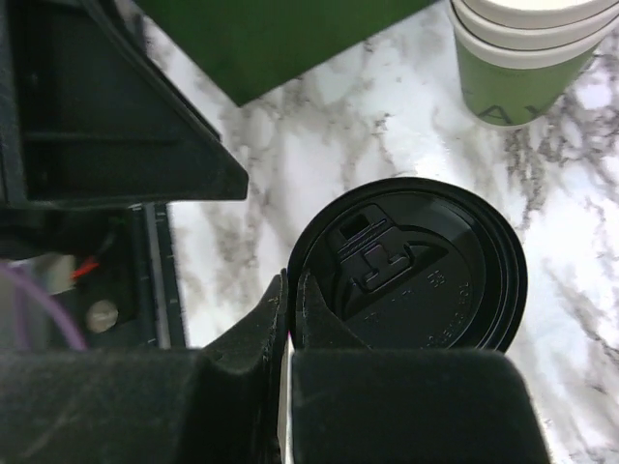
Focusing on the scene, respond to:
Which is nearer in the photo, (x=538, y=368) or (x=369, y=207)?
(x=369, y=207)

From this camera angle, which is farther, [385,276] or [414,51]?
[414,51]

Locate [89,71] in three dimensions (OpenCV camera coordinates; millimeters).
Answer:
(-72, -53, 122)

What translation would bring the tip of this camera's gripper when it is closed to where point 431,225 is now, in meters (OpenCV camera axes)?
(0.052, -0.023, -0.003)

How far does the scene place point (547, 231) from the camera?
0.848 ft

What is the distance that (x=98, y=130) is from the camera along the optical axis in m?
0.13

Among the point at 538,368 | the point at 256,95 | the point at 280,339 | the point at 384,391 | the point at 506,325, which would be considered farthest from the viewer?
the point at 256,95

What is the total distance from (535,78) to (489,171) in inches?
3.41

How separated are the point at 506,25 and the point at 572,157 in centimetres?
14.1

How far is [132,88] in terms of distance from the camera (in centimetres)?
12.9

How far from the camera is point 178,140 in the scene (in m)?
0.14

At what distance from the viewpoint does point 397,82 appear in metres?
0.32

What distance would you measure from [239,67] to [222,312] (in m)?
0.21

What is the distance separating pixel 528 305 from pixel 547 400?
6.0 centimetres

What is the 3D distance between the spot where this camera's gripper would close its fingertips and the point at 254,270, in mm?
182

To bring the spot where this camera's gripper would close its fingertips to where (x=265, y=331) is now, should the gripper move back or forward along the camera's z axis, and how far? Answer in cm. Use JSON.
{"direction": "back", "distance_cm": 5.9}

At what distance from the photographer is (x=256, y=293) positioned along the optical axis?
0.32 meters

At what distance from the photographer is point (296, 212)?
32.4 cm

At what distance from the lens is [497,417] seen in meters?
0.03

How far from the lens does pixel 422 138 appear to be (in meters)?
0.30

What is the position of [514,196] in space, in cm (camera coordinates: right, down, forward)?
(14.5, -2.7, 27.0)

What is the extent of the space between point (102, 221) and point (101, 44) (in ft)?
0.93

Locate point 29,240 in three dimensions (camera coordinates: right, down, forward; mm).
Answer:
(-221, 5, 294)

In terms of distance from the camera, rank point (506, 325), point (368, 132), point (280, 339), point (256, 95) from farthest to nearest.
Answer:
point (256, 95) > point (368, 132) > point (506, 325) > point (280, 339)

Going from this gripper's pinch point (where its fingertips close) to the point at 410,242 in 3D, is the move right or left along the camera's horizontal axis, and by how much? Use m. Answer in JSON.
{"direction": "right", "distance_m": 0.044}

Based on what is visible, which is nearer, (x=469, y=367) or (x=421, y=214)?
(x=469, y=367)

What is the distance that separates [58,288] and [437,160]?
0.39 meters
